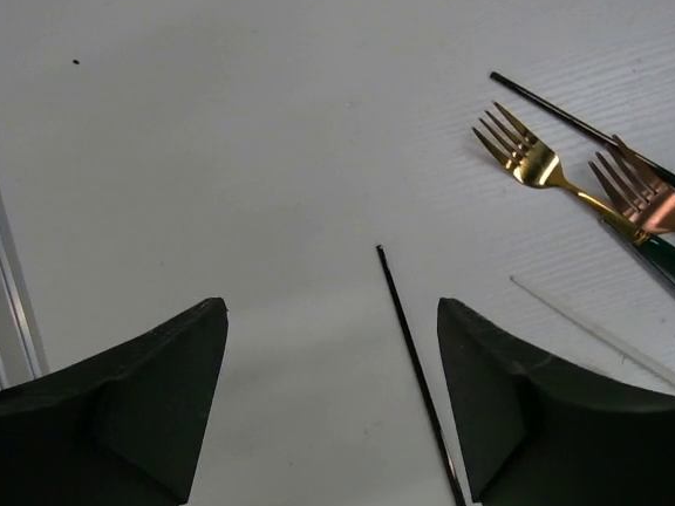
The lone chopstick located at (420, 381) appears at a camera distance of 26.5cm.
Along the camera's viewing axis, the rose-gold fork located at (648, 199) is 23.7cm out.
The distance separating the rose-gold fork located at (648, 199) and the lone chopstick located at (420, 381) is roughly 15.8cm.
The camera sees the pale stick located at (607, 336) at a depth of 24.6cm.
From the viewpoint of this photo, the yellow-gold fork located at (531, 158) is 24.9cm away.
